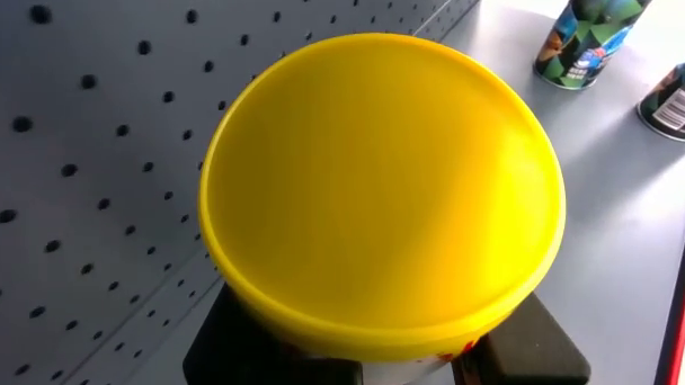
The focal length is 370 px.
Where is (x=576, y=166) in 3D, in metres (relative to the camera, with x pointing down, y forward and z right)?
(-0.024, 0.346, 0.218)

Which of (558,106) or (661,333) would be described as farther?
(558,106)

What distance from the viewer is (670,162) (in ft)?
1.13

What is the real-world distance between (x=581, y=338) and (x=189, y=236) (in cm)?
27.7

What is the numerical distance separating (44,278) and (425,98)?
198 mm

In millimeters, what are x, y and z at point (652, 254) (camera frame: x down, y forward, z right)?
(49, 289, 243)

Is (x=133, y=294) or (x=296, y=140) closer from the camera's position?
(x=296, y=140)

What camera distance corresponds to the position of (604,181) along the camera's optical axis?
0.33 m

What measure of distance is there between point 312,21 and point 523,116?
0.21 meters

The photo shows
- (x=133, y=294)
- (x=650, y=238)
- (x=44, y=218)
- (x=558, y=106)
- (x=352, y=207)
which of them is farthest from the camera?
(x=558, y=106)

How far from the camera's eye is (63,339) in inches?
7.76

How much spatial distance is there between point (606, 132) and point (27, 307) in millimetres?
475

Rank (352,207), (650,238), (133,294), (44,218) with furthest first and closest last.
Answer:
(650,238), (133,294), (44,218), (352,207)

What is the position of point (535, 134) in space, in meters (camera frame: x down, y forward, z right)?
(-0.011, 0.071, 0.037)

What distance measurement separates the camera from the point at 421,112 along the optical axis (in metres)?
0.07

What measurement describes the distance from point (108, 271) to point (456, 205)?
208mm

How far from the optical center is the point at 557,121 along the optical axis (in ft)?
1.25

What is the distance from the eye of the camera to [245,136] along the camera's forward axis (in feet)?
0.23

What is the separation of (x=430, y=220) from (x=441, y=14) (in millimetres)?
438

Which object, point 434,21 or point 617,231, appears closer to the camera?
point 617,231

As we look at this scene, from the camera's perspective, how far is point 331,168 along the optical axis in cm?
6.7

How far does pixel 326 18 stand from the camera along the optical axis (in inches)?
10.36

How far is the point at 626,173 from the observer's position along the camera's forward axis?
1.112 feet
